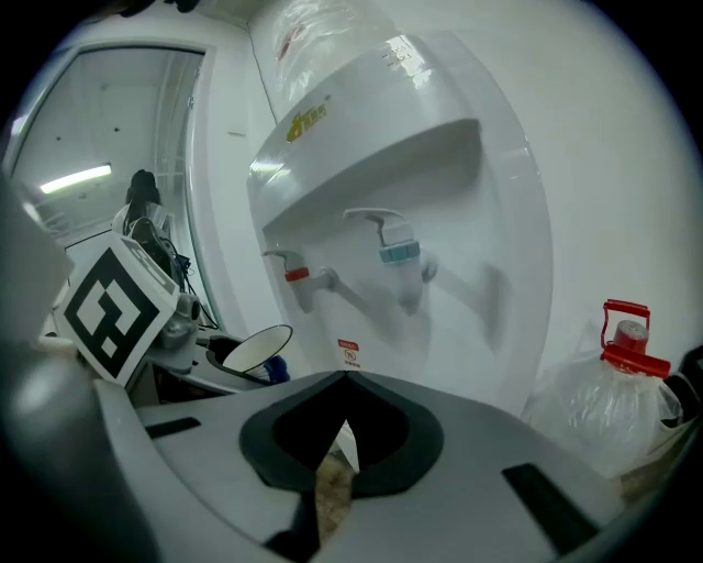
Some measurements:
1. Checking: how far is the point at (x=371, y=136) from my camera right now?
3.6 in
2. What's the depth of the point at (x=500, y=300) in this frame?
3.8 in
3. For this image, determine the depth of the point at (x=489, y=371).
4.4 in
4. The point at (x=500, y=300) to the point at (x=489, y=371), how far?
2.6 in
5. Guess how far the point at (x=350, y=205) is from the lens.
5.9 in
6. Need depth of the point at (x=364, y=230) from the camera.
6.0 in
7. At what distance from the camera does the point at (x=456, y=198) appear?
3.8 in
